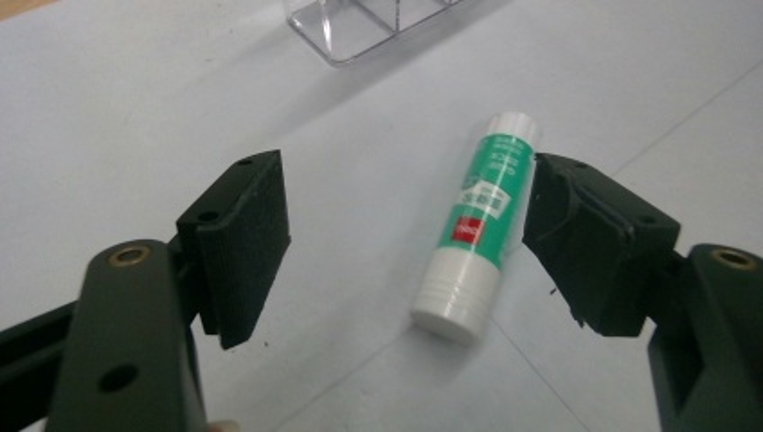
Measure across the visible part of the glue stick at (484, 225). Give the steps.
Real size ~ 2.2 cm
Endpoints: (452, 212), (509, 235)
Size in the image = sqrt((509 - 452)**2 + (235 - 212)**2) = 61 px
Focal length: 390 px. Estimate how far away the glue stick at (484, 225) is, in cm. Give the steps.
Depth = focal length * real size / size in the image = 390 * 2.2 / 61 = 14.1 cm
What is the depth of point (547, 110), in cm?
19.7
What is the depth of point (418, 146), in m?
0.19
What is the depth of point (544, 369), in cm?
13.9
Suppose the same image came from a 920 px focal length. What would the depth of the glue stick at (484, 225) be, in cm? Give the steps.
Depth = focal length * real size / size in the image = 920 * 2.2 / 61 = 33.2 cm
